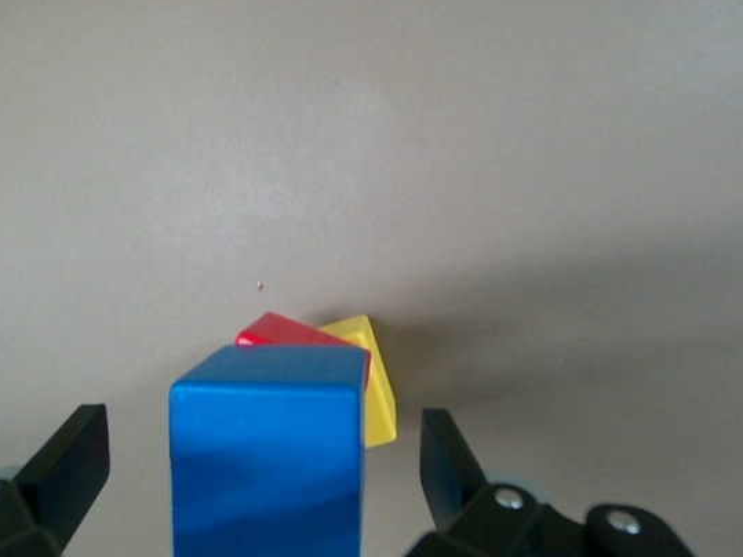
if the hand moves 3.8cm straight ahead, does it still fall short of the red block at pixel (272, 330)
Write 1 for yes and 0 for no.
1
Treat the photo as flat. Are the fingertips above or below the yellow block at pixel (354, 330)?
below
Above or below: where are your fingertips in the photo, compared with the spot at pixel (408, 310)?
below
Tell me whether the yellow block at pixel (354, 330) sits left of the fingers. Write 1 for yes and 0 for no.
0
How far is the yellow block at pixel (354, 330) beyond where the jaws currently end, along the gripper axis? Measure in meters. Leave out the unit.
0.090
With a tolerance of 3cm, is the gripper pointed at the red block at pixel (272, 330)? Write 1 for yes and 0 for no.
1
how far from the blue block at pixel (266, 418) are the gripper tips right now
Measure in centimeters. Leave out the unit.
3.2
